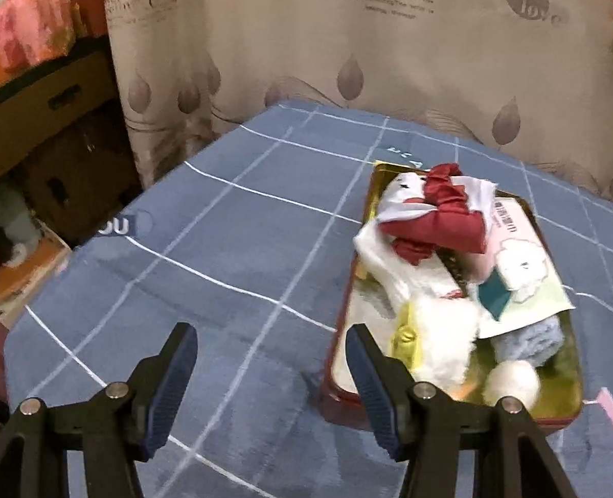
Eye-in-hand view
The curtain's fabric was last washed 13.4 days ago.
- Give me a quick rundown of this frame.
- Two black gripper jaws point at a blue cloth with white lines, where an open container holds a mix of soft-looking white, red, yellow and grey items, with a beige patterned curtain behind and a wooden drawer unit at left.
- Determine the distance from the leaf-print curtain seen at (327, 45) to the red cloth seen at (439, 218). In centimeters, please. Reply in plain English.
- About 44.8cm, straight-line.
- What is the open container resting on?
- a blue cloth with white lines
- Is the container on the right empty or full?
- It's full, with items piled up above the rim.
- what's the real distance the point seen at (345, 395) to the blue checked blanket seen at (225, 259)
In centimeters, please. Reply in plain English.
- roughly 16.6cm
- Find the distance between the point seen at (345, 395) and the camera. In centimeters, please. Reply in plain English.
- It's 14.3cm away.
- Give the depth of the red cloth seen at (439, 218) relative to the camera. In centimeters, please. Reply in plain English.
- Looks like 15.4cm.
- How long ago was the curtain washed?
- It was last washed 13.4 days ago.
